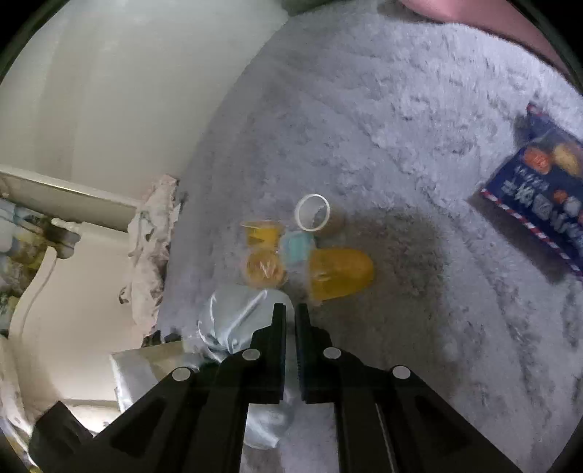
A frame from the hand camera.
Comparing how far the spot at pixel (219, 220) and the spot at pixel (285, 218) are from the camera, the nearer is the spot at pixel (285, 218).
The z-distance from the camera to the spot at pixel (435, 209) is 0.118 m.
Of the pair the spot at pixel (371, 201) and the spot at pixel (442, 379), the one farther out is the spot at pixel (371, 201).
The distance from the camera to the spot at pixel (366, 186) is 0.162 m.
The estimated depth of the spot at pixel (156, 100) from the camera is 0.627 m.
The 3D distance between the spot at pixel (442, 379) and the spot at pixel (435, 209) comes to 0.103 m.
